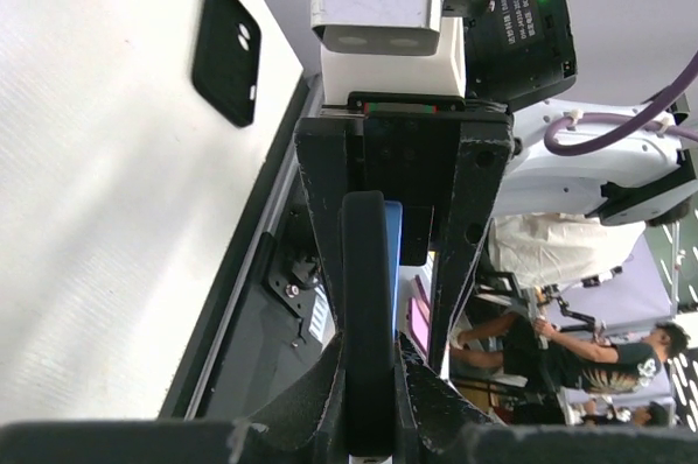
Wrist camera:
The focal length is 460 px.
Hey, is the phone case at (225, 60) within 60 cm of your fingertips right now?
A: Yes
B: No
Answer: A
